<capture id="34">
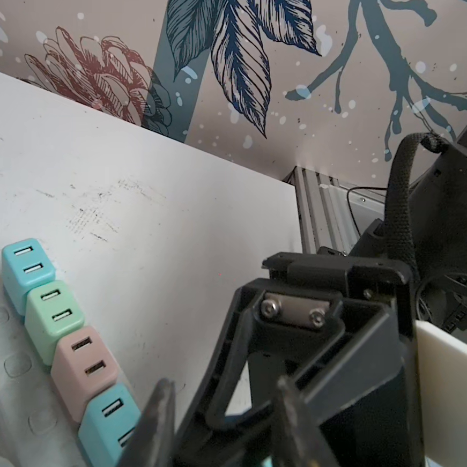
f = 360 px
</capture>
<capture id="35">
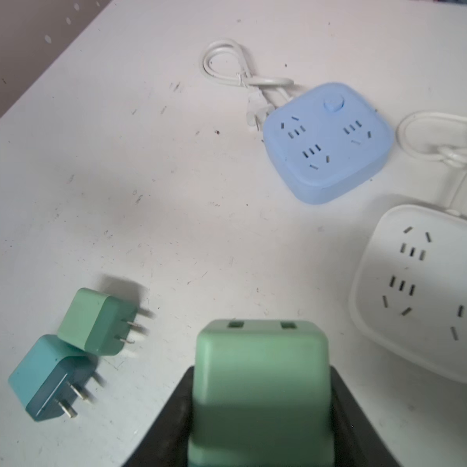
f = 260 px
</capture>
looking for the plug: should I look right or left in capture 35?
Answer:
Left.
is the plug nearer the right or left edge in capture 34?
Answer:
Left.
